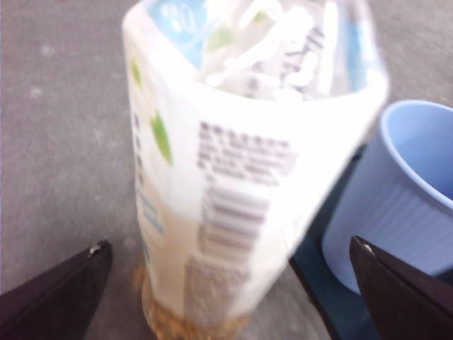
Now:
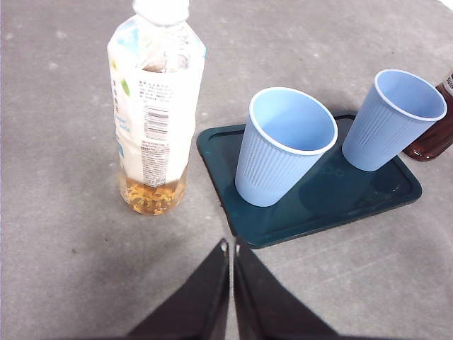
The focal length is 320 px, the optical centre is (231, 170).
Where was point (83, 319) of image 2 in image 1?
out of view
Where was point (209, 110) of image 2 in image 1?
hidden
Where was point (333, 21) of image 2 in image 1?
[380, 21]
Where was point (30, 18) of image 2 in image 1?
[6, 32]
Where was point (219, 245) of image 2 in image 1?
on the gripper
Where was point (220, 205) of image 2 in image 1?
[309, 301]
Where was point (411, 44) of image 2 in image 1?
out of view
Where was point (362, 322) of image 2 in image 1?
out of view
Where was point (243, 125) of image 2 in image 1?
hidden
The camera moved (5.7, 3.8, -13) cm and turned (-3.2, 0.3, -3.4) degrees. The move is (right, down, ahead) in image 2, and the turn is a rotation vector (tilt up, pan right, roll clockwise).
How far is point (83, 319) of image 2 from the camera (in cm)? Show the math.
Match in image 1: out of view, so can't triangulate
Depth ~ 25.6 cm
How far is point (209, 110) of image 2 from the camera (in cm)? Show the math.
Match in image 1: hidden, so can't triangulate
Depth ~ 43.1 cm
